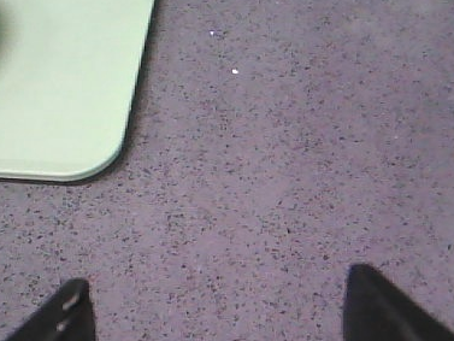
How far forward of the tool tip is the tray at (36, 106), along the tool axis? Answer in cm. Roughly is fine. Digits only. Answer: 30
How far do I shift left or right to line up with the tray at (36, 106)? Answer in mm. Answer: 129 left
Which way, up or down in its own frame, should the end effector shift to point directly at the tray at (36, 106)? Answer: down
